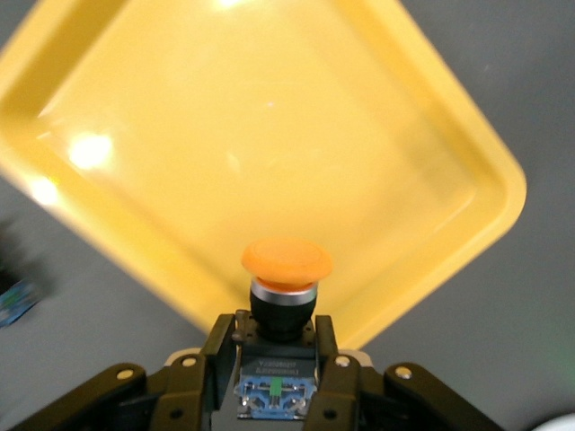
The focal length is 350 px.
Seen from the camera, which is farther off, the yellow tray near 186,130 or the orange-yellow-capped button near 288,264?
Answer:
yellow tray
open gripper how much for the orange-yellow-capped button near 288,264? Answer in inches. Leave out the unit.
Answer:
1.5
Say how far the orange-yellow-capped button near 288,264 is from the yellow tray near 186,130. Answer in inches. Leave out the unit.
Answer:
6.6
